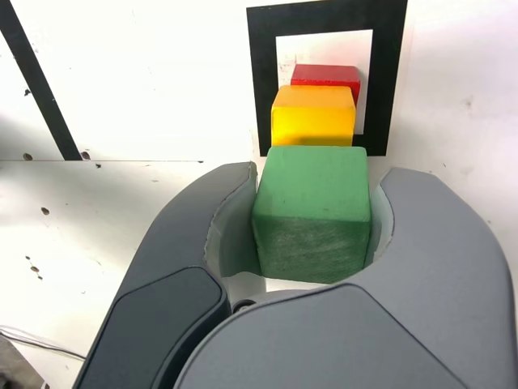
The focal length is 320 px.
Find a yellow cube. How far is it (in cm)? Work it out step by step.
Location: (310, 115)
Endpoints: (271, 115), (354, 115)
Size in the image = 354 - 271 = 83 px
Real size ≈ 3.9 cm
Distance from the camera = focal length × real size / size in the image = 320 × 3.9 / 83 = 15.0 cm
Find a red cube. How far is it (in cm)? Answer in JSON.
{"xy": [306, 74], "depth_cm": 18.7}
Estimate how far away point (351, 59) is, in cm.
20.8
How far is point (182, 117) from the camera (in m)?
0.252
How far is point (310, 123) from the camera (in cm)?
15.0
